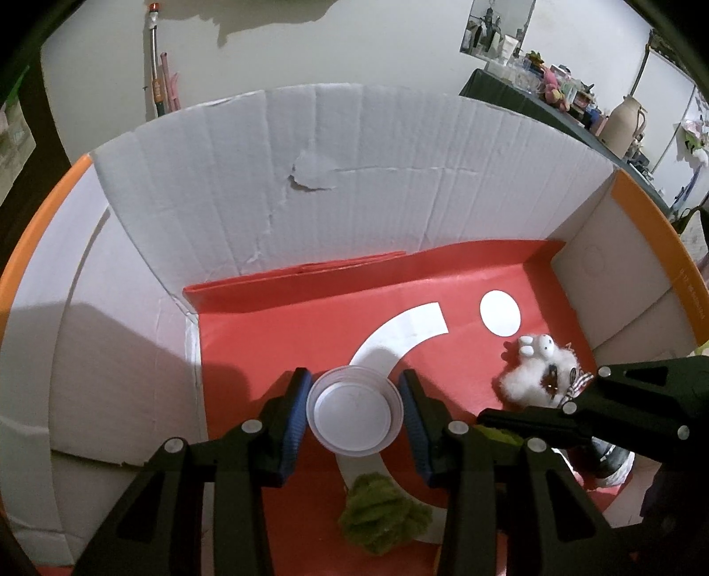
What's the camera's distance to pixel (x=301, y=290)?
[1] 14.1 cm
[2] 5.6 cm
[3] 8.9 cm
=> [1] 14.1 cm
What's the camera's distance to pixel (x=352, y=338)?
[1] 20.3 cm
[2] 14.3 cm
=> [2] 14.3 cm
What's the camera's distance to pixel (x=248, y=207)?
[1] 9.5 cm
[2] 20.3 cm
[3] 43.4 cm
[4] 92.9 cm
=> [1] 9.5 cm
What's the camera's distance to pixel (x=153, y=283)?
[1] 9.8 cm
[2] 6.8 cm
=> [1] 9.8 cm
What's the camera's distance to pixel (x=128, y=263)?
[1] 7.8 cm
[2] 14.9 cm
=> [1] 7.8 cm
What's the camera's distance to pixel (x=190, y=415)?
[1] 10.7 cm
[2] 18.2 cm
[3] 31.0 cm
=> [1] 10.7 cm
